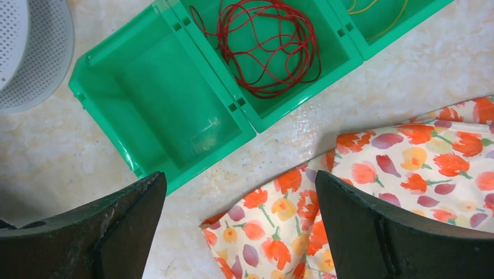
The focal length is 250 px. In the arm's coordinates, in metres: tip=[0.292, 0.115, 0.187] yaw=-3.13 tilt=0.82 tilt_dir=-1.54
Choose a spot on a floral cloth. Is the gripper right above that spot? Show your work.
Floral cloth: pixel (419, 163)
Spot straight below the gripper: (245, 150)
Gap right in the picture ≈ 0.204 m
Gap up in the picture ≈ -0.011 m
Picture right, in the arm's axes = (cos(yaw), sin(yaw)) = (cos(-3.13), sin(-3.13)) = (-1.000, -0.012)
Picture up, in the arm's axes = (-sin(yaw), cos(yaw)) = (0.012, -1.000)
Move = gap right · picture right + gap up · picture up = 0.204 · (-1.000, -0.012) + (-0.011) · (0.012, -1.000) = (-0.204, 0.009) m
Goal = tip + move = (0.292, 0.115) + (-0.204, 0.009) = (0.088, 0.124) m
Length of the move = √((-0.204)² + 0.009²) = 0.204 m
Lined up (within 0.02 m)? 0.204 ≥ 0.02, so no
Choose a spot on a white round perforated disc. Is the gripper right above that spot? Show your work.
White round perforated disc: pixel (36, 79)
Spot straight below the gripper: (245, 150)
Gap right in the picture ≈ -0.259 m
Gap up in the picture ≈ 0.089 m
Picture right, in the arm's axes = (cos(yaw), sin(yaw)) = (cos(-3.13), sin(-3.13)) = (-1.000, -0.012)
Picture up, in the arm's axes = (-sin(yaw), cos(yaw)) = (0.012, -1.000)
Move = gap right · picture right + gap up · picture up = -0.259 · (-1.000, -0.012) + 0.089 · (0.012, -1.000) = (0.260, -0.086) m
Goal = tip + move = (0.292, 0.115) + (0.260, -0.086) = (0.552, 0.029) m
Length of the move = √(0.260² + (-0.086)²) = 0.274 m
Lined up (within 0.02 m)? 0.274 ≥ 0.02, so no
